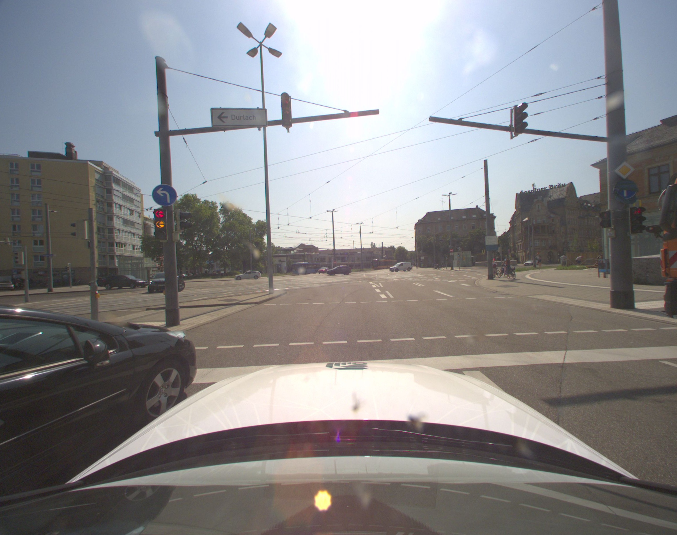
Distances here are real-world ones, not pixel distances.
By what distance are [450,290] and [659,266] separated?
36.3 feet

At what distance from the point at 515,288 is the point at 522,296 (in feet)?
11.2

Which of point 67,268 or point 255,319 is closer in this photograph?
point 255,319

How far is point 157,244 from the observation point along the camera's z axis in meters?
54.6

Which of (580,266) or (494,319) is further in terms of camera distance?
(580,266)

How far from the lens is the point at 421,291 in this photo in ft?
49.7

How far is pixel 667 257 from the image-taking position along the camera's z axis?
424 centimetres

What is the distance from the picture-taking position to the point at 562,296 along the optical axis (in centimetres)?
1090

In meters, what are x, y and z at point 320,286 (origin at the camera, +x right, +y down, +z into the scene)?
(-1.80, 1.58, 20.04)

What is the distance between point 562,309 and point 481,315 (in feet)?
10.2

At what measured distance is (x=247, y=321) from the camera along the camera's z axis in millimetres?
7439

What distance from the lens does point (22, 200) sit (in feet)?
147

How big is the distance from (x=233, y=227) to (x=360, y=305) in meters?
63.7

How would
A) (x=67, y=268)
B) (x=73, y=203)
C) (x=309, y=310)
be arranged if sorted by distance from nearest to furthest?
(x=309, y=310) < (x=67, y=268) < (x=73, y=203)

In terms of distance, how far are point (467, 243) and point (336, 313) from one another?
255ft

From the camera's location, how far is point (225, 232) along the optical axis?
63194mm

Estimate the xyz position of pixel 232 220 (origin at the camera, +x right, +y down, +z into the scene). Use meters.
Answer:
(-27.75, -11.34, 63.73)

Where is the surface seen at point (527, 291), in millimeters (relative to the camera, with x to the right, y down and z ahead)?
(9554, 1329, 13108)

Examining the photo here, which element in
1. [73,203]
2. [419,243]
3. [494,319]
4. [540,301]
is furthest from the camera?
[419,243]

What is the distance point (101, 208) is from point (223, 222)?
22.4 meters

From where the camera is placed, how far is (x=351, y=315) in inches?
315

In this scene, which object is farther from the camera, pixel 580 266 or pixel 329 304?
pixel 580 266

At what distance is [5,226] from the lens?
145 ft
